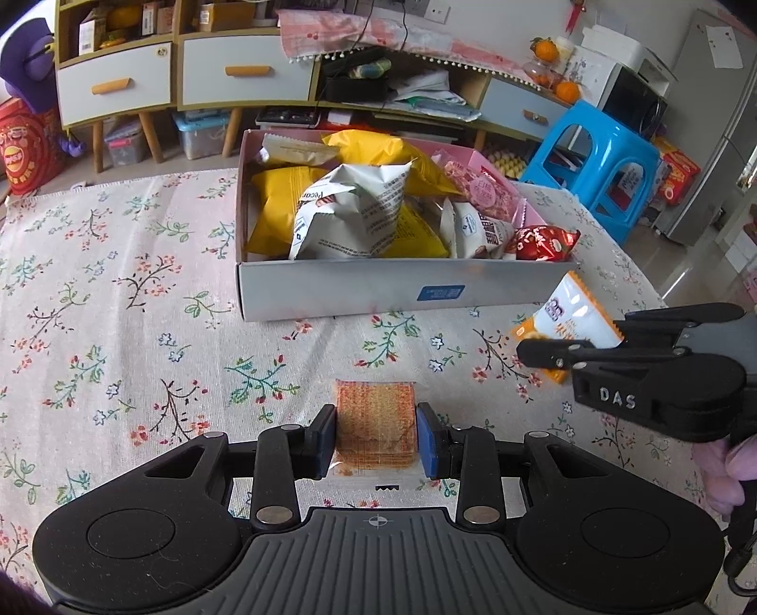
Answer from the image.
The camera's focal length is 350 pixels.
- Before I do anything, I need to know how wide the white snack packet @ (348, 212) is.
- 5.6cm
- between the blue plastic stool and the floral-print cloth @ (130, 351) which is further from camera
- the blue plastic stool
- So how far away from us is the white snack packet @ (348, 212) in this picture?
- 16.2cm
